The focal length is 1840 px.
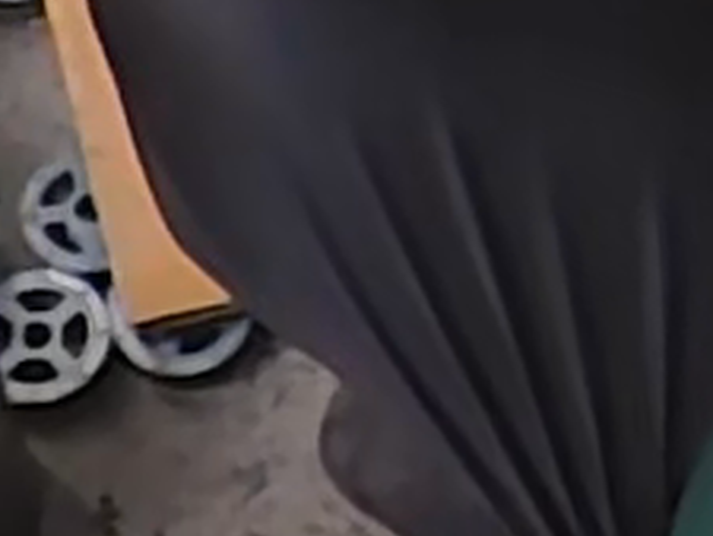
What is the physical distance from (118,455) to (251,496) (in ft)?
0.25

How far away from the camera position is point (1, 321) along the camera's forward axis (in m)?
1.01

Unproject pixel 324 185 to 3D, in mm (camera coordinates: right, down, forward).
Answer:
(-10, -25, 563)

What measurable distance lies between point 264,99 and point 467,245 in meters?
0.08

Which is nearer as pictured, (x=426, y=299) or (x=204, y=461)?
(x=426, y=299)

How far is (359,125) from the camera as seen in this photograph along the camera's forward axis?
0.55 m

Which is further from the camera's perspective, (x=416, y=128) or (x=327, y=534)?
(x=327, y=534)

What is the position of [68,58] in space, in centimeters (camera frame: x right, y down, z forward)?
(-16.8, -12.1, 105.8)

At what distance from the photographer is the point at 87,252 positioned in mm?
1028

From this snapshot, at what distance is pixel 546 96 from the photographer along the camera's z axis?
0.57 metres

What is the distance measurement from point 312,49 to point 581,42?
8.9 cm

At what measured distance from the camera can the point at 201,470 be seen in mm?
993

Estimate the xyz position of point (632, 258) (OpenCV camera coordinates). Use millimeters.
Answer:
(85, -3, 577)

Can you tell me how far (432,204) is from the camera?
1.844 ft

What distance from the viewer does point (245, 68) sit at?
21.88 inches

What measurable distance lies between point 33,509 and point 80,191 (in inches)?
7.27

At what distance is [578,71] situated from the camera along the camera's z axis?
1.893 feet

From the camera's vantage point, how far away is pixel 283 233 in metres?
0.59

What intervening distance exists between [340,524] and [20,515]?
0.555ft

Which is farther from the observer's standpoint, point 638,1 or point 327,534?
point 327,534

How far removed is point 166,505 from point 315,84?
478 millimetres
